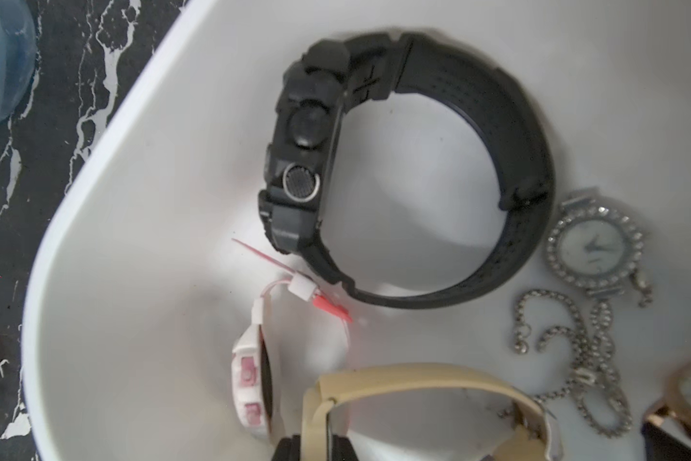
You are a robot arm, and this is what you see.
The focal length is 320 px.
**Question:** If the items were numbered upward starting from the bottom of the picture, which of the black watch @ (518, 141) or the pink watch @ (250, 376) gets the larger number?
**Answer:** the black watch

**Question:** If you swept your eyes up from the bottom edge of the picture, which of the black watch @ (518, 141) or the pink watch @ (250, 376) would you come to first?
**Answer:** the pink watch

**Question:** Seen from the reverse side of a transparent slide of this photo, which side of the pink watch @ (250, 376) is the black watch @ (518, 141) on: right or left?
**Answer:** left

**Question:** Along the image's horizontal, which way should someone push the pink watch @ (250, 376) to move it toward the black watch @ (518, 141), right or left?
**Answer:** right

